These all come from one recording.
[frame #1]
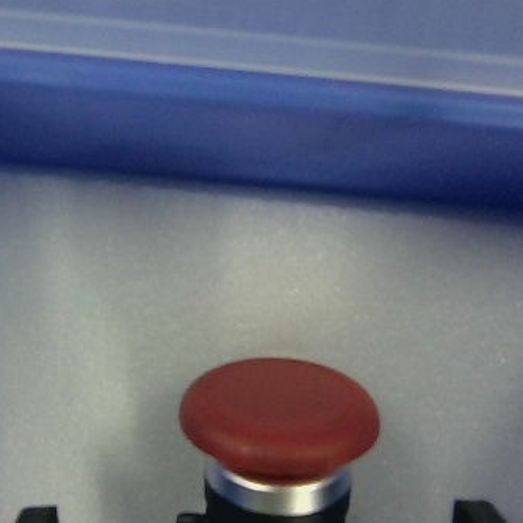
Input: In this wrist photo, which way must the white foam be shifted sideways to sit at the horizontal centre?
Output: right
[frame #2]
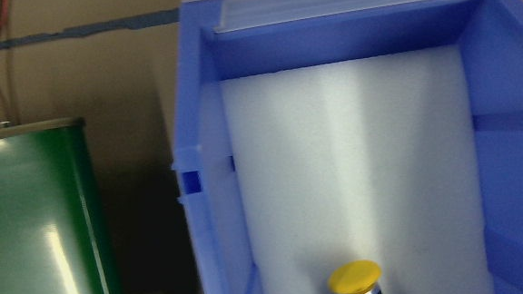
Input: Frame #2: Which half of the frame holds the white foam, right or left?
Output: right
